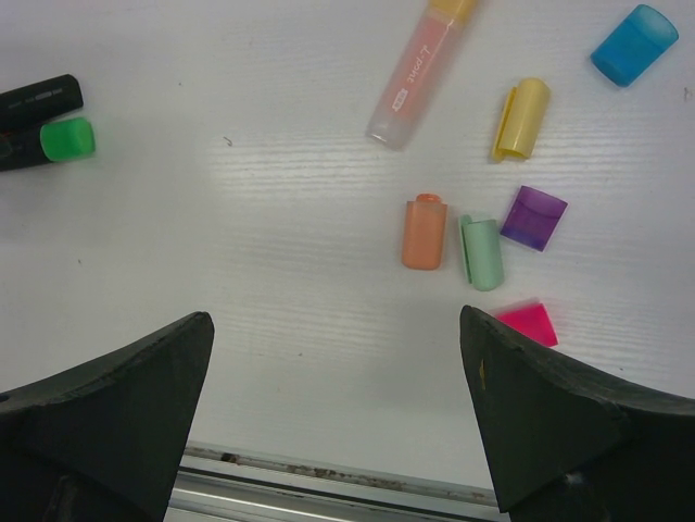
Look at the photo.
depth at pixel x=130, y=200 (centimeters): 31.2
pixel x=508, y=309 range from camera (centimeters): 25.8
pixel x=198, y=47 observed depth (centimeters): 28.5
